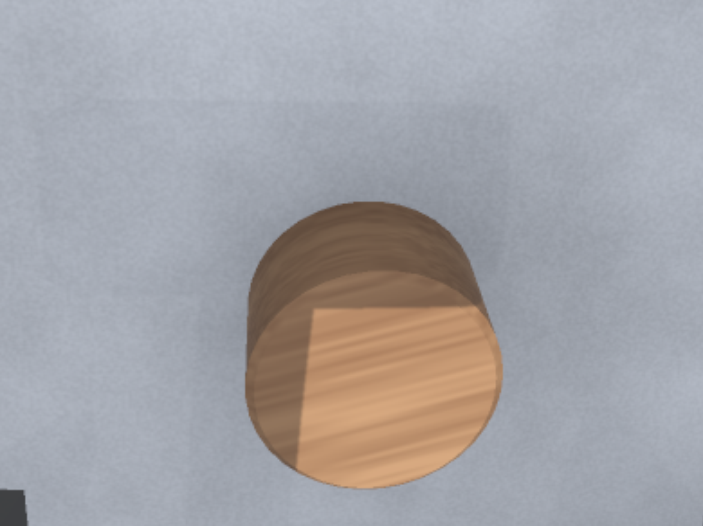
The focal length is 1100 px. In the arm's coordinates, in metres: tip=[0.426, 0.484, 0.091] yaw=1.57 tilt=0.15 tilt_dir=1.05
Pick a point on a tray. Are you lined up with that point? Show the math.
Tray: pixel (456, 9)
Spot straight below the gripper: (349, 376)
Offset right in the image ≈ 0.018 m
Offset up in the image ≈ 0.046 m
Image right, in the arm's axes = (cos(yaw), sin(yaw)) = (cos(1.57), sin(1.57)) = (0.001, 1.000)
Image up, in the arm's axes = (-sin(yaw), cos(yaw)) = (-1.000, 0.001)
Move = offset right * image right + offset up * image up = 0.018 * (0.001, 1.000) + 0.046 * (-1.000, 0.001) = (-0.046, 0.018) m
Goal = tip + move = (0.426, 0.484) + (-0.046, 0.018) = (0.380, 0.502) m
Length of the move = sqrt((-0.046)^2 + 0.018^2) = 0.049 m
Lined up (within 0.02 m)? 0.049 >= 0.02, so no
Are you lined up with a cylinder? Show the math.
Cylinder: pixel (368, 348)
Spot straight below the gripper: (349, 376)
Offset right in the image ≈ 0.003 m
Offset up in the image ≈ 0.005 m
Image right, in the arm's axes = (cos(yaw), sin(yaw)) = (cos(1.57), sin(1.57)) = (0.001, 1.000)
Image up, in the arm's axes = (-sin(yaw), cos(yaw)) = (-1.000, 0.001)
Move = offset right * image right + offset up * image up = 0.003 * (0.001, 1.000) + 0.005 * (-1.000, 0.001) = (-0.005, 0.003) m
Goal = tip + move = (0.426, 0.484) + (-0.005, 0.003) = (0.421, 0.487) m
Length of the move = sqrt((-0.005)^2 + 0.003^2) = 0.006 m
Lined up (within 0.02 m)? 0.006 < 0.02, so yes
